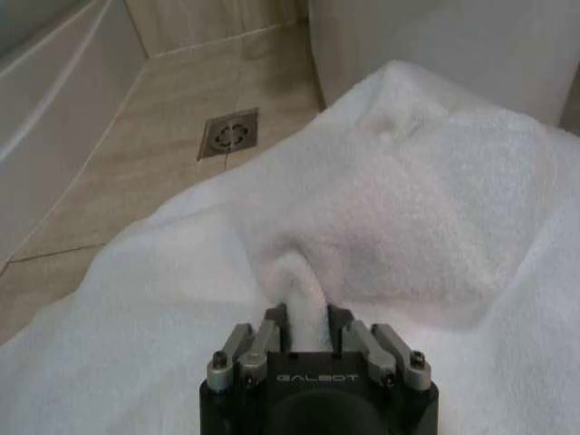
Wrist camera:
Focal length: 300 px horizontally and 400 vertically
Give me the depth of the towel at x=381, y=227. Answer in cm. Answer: 19.6 centimetres from the camera.
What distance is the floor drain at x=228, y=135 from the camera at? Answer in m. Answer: I'd say 0.490 metres.
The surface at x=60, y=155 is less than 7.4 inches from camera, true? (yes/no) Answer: no
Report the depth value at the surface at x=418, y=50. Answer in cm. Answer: Close to 23.6 centimetres.
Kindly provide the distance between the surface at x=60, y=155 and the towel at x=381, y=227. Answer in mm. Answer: About 523 millimetres, straight-line.
